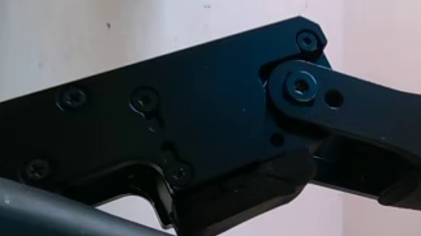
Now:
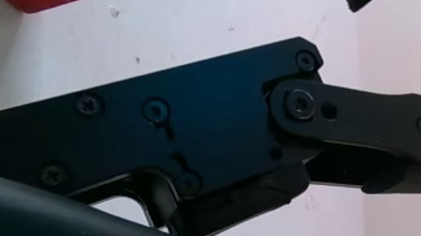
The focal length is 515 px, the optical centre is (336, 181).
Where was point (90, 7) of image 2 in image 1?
out of view
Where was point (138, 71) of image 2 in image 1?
[109, 36]
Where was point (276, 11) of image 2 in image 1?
out of view
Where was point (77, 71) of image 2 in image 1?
[47, 30]
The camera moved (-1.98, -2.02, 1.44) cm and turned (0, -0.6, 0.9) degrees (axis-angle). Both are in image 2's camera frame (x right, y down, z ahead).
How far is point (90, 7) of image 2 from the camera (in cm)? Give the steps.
Match in image 1: out of view, so can't triangulate
Depth ≈ 23.9 cm
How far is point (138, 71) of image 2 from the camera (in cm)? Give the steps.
Match in image 1: (109, 36)
Lens distortion: small
With the camera's turn undone = (109, 36) rotated by (0, 0.6, -0.9) degrees = (113, 40)
Shift in y = 40 − 71 = -31 px
Pixels from centre = 40 − 181 = -141 px
Depth = (focal length × move down − pixels from centre × move ahead) / shift = (515 × (-2.02) − (-141) × 1.44) / (-31) = (-1040.3 − (-203.04)) / (-31) = -837.26 / (-31) = 27.0 cm
